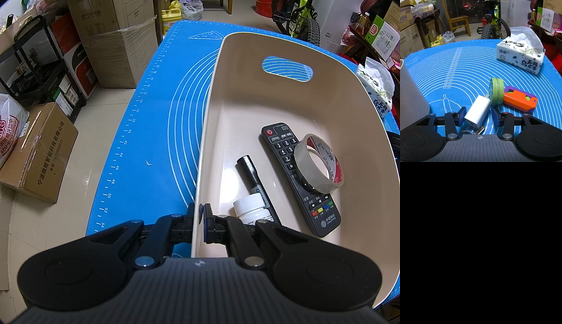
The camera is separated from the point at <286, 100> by 26.8 cm.
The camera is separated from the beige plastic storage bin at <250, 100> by 27.6 cm.
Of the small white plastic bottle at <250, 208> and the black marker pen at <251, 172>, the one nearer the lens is the small white plastic bottle.
